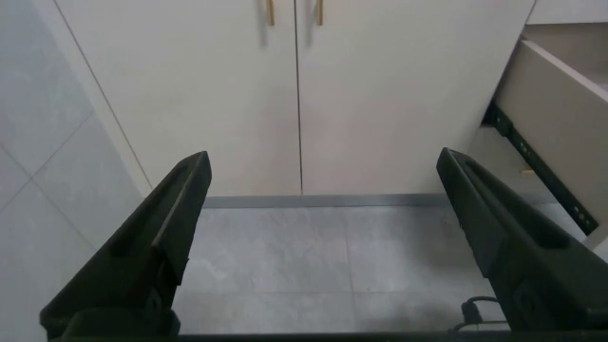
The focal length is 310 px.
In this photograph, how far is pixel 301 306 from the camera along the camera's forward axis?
740 mm

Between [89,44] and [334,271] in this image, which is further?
[334,271]

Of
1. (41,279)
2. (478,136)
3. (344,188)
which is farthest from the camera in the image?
(344,188)

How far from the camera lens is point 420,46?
0.57m

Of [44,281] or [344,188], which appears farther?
[344,188]

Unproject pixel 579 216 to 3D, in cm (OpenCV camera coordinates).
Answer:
(42.5, 6.2, 46.4)

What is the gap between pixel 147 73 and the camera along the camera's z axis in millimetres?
589

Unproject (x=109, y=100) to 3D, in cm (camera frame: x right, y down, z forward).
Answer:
(-39.4, -15.4, 62.2)

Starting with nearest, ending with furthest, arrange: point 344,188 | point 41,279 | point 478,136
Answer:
point 41,279, point 478,136, point 344,188

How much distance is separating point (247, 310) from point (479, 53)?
0.74m

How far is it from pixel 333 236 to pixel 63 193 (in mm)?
628

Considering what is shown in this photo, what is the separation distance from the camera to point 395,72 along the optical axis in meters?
0.60

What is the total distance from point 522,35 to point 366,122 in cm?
32.9

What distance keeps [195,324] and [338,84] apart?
0.63 metres

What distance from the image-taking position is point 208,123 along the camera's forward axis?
2.210 ft

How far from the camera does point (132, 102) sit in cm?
62.9

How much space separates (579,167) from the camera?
1.501 ft

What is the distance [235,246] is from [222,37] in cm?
54.0

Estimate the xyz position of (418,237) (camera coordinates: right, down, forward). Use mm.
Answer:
(325, 175, 860)

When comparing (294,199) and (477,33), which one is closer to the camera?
(477,33)

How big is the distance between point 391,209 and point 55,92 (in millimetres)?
841

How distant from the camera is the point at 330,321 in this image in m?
0.71

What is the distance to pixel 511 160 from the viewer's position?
0.75 m
